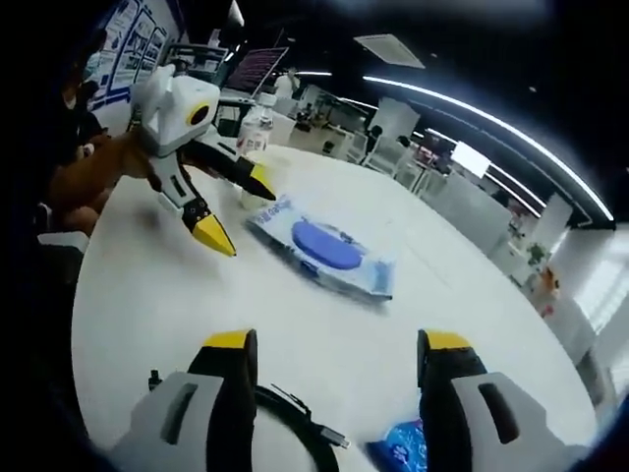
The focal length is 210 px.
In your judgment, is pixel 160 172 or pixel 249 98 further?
pixel 249 98

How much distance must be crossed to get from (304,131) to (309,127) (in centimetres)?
17.1

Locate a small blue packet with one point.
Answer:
[403, 452]

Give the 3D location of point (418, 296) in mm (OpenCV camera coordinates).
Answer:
(134, 88, 310)

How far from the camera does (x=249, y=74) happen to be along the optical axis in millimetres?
570

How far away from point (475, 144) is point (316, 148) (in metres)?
3.67

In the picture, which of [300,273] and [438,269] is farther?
[438,269]

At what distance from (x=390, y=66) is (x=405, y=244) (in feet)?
14.21

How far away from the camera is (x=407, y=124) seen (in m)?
4.25

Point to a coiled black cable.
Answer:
[297,430]

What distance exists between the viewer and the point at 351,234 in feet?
1.25

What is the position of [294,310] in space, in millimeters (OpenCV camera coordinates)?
(-40, 70, 203)

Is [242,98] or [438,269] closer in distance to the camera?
[438,269]

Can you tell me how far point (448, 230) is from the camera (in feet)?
2.50

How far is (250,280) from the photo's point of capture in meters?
0.21

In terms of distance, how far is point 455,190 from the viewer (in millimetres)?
1059

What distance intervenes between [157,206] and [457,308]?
1.724ft

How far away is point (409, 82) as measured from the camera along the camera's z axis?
3156 mm

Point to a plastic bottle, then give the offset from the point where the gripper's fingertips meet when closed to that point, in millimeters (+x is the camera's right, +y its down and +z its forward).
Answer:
(256, 128), offset (-140, -241, 164)

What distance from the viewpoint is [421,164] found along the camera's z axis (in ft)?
10.88
